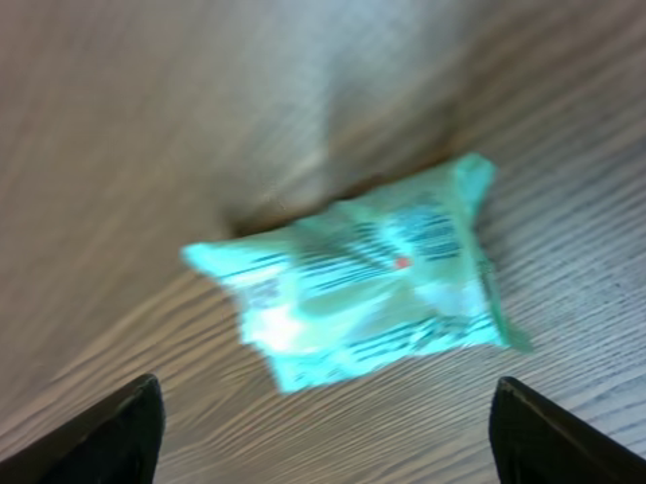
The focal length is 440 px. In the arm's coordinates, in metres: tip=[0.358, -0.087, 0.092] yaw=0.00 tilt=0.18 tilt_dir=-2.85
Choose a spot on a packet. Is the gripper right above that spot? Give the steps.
Packet: pixel (360, 287)
Spot straight below the gripper: (361, 235)
Offset right in the image: about 0.001 m
Offset up in the image: about -0.018 m
Image right, in the arm's axes = (cos(yaw), sin(yaw)) = (cos(0.00), sin(0.00)) = (1.000, 0.000)
Image up, in the arm's axes = (-sin(yaw), cos(yaw)) = (0.000, 1.000)
Move = offset right * image right + offset up * image up = 0.001 * (1.000, 0.000) + (-0.018) * (0.000, 1.000) = (0.001, -0.018) m
New position = tip + move = (0.358, -0.087) + (0.001, -0.018) = (0.359, -0.105) m
Distance to move = sqrt(0.001^2 + (-0.018)^2) = 0.018 m
Lined up (within 0.02 m)? 0.018 < 0.02, so yes
